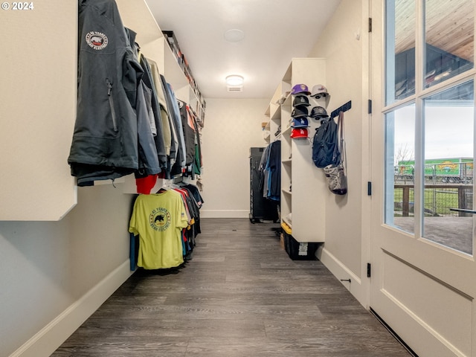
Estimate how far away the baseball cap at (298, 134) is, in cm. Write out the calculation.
Opposite edges: (290, 133), (308, 133)
Real size ≈ 18.4 cm
Size in the image = 308 − 290 = 18 px
Focal length ≈ 220 px
Depth = focal length × real size ÷ size in the image = 220 × 18.4 ÷ 18 = 224.9 cm
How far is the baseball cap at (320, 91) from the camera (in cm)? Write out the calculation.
Opposite edges: (310, 94), (328, 94)
Real size ≈ 18.9 cm
Size in the image = 328 − 310 = 18 px
Depth = focal length × real size ÷ size in the image = 220 × 18.9 ÷ 18 = 231.0 cm
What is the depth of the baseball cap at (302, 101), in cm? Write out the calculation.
Opposite edges: (292, 104), (310, 104)
Real size ≈ 18.2 cm
Size in the image = 310 − 292 = 18 px
Depth = focal length × real size ÷ size in the image = 220 × 18.2 ÷ 18 = 222.4 cm
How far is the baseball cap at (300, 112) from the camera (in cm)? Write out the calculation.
Opposite edges: (291, 112), (308, 112)
Real size ≈ 17.6 cm
Size in the image = 308 − 291 = 17 px
Depth = focal length × real size ÷ size in the image = 220 × 17.6 ÷ 17 = 227.8 cm
